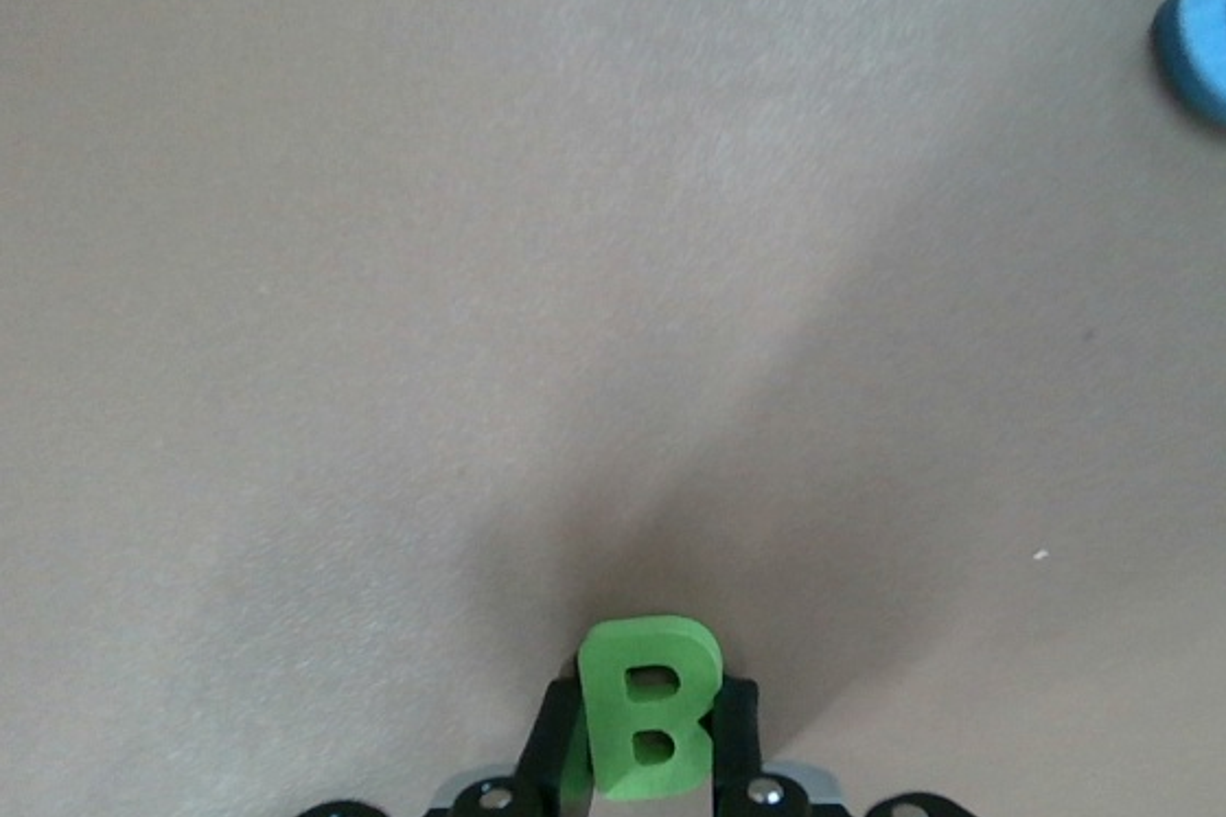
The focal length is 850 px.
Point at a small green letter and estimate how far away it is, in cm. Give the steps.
Pixel: (649, 671)
Opposite edges: (645, 619), (664, 796)
Span in the image = sqrt((664 - 645)**2 + (796 - 619)**2) = 178 px
Real span ~ 3.2 cm
Depth = focal length * real span / span in the image = 850 * 3.2 / 178 = 15.3 cm
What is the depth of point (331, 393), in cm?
15.1
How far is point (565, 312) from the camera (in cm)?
15.0
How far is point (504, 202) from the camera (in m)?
0.148
